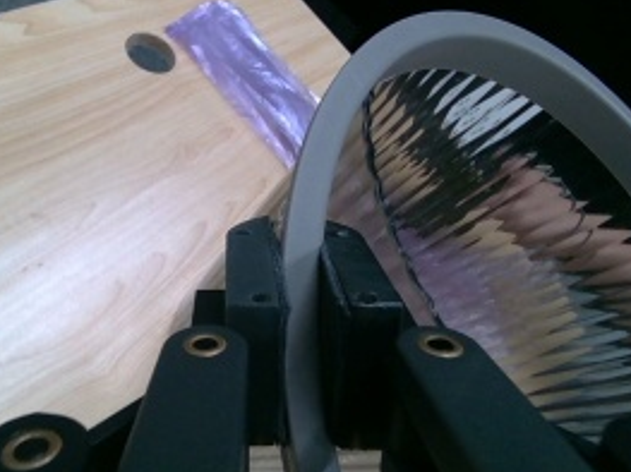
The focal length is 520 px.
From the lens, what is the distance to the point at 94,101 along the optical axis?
0.421 metres

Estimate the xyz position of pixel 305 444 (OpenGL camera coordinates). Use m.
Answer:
(-0.002, -0.034, -0.086)

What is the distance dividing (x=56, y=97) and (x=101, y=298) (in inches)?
7.00

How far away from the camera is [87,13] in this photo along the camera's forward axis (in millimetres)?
459

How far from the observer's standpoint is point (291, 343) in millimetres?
91

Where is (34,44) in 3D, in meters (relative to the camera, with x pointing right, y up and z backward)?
(-0.238, 0.164, -0.413)

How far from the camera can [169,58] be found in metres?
0.490

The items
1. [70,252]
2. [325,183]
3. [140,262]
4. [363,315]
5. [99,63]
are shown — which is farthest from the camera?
[99,63]

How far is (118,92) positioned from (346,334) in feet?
1.394

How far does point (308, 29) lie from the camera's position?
62.6 centimetres

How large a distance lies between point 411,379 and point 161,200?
37.6cm

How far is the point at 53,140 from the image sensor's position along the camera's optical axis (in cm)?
38.5

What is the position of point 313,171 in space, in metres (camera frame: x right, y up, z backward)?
(-0.001, 0.013, -0.109)

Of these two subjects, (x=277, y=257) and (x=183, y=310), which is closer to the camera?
(x=277, y=257)

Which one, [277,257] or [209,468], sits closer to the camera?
[209,468]

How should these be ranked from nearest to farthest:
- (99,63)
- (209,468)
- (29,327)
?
(209,468) < (29,327) < (99,63)

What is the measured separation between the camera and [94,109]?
418mm

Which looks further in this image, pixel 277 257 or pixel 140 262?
pixel 140 262

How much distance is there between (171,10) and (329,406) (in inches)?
20.73

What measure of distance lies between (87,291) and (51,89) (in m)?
0.178

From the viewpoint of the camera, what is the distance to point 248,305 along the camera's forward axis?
7.8 cm

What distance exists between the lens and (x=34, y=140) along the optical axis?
0.376 meters

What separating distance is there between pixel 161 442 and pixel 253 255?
45 millimetres
